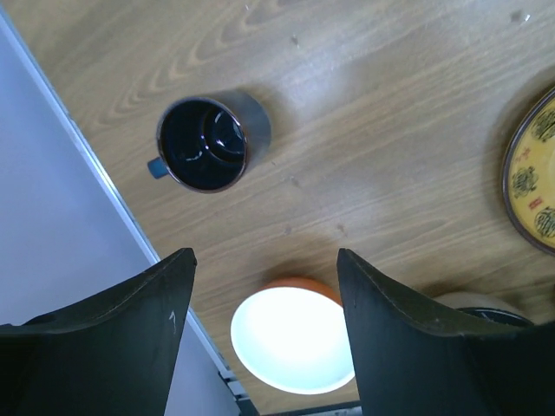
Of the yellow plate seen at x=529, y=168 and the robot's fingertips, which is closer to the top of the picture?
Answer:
the yellow plate seen at x=529, y=168
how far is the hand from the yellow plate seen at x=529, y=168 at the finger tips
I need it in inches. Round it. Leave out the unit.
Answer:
9
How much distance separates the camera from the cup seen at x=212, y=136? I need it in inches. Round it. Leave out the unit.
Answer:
11
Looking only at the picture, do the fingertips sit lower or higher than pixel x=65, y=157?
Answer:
lower
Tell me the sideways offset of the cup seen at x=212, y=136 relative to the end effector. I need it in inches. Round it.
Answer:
2 to the left
